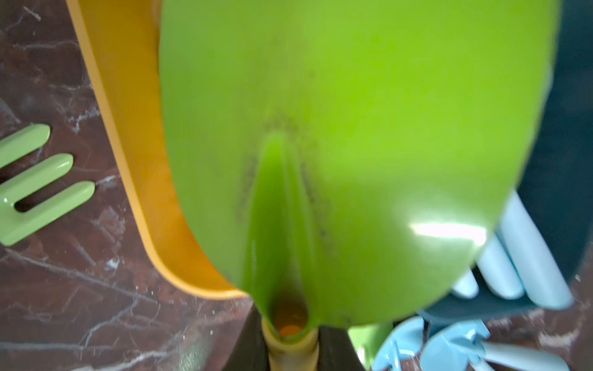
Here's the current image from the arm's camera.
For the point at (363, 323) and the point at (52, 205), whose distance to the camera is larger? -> point at (52, 205)
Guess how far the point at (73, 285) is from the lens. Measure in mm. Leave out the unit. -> 210
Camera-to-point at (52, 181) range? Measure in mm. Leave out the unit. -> 187
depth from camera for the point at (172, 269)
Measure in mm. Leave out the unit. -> 143
